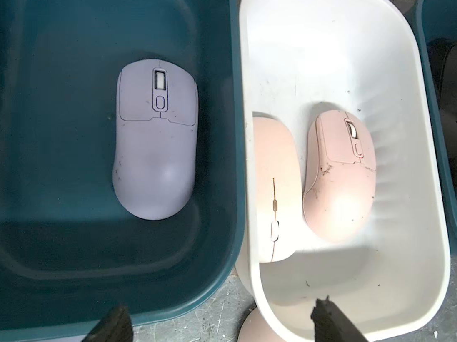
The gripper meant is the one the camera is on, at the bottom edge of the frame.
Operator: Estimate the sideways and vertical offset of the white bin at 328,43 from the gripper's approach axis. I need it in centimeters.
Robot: right 10.1 centimeters, up 6.5 centimeters
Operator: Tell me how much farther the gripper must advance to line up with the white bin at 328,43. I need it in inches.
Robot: 9.0 inches
